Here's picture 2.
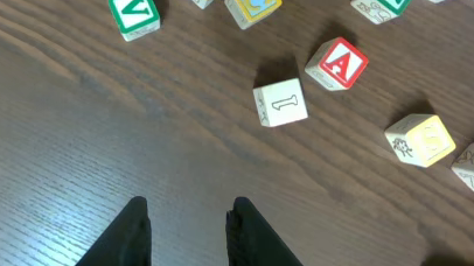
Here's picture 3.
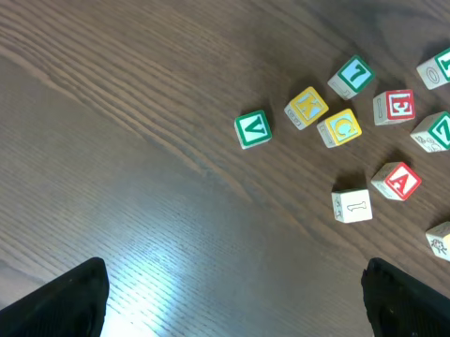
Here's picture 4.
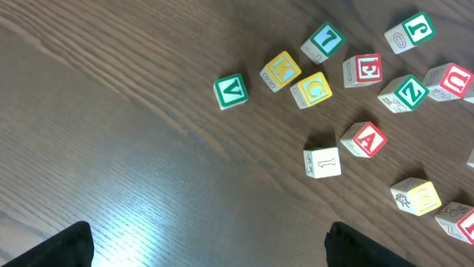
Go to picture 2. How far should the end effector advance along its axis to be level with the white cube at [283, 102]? 6.8 inches forward.
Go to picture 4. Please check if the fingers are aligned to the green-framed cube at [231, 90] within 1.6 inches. yes
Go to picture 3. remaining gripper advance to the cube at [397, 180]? 7.9 inches more.
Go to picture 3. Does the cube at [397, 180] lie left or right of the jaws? My answer: right.
